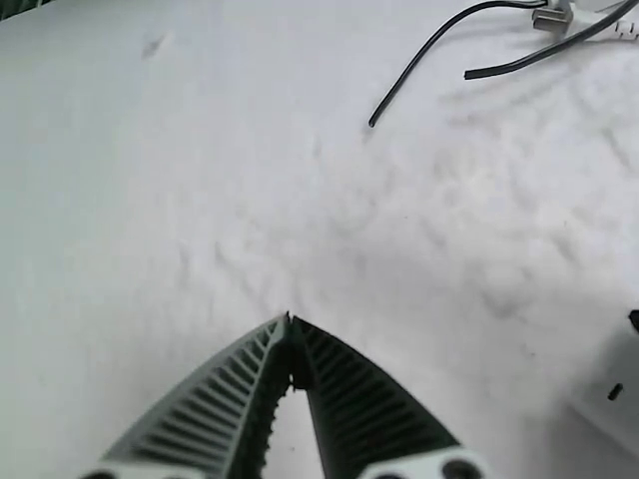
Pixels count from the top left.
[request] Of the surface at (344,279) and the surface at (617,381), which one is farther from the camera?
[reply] The surface at (344,279)
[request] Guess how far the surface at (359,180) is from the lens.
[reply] ~0.229 meters
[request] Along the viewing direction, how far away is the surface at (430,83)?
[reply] ~0.240 meters
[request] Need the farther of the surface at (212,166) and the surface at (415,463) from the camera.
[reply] The surface at (212,166)
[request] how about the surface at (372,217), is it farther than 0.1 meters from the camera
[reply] Yes
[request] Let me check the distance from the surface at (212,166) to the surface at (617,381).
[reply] ~0.220 meters
